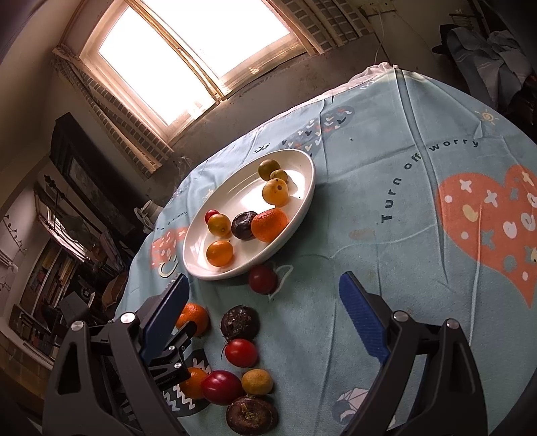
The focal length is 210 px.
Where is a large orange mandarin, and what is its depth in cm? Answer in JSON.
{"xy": [269, 223], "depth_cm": 23.3}
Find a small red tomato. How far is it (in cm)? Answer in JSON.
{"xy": [241, 353], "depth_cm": 16.0}
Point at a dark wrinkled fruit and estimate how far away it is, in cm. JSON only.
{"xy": [239, 323], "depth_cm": 19.0}
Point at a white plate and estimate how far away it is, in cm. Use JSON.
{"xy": [237, 196], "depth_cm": 39.8}
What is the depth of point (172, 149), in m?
1.236
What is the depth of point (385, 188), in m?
0.195
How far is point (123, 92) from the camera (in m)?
0.966
